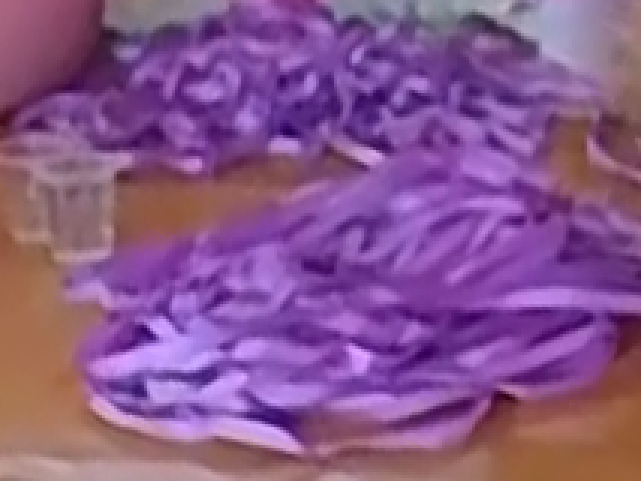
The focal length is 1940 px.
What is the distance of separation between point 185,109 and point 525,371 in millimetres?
556

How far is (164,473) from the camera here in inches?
32.18

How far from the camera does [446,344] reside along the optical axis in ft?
2.963

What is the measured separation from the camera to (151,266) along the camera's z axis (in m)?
1.011

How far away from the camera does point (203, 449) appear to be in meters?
0.836

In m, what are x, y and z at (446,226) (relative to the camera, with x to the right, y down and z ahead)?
(0.067, -0.007, 1.040)

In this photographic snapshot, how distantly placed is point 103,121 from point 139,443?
0.607 metres

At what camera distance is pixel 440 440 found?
84.1cm

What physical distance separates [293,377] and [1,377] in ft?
0.501

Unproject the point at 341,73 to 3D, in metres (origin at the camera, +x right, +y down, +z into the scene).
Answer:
(0.015, -0.120, 1.404)

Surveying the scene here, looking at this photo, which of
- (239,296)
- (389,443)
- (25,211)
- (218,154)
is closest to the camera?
(389,443)

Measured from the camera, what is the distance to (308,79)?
1394 mm

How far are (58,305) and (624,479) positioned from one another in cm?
35.4

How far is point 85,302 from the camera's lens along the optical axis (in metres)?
1.006

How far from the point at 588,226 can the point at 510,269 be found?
13.1cm

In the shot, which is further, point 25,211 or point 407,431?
point 25,211

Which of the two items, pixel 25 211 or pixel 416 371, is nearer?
pixel 416 371

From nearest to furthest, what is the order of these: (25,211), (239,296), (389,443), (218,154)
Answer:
(389,443) → (239,296) → (25,211) → (218,154)

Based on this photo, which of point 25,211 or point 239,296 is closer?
point 239,296

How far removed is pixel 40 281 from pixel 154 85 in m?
0.355

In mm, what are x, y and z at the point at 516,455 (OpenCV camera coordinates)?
(79, 88, 797)

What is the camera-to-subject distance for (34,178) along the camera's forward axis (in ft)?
3.803

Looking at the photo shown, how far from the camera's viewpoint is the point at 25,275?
111.8 cm
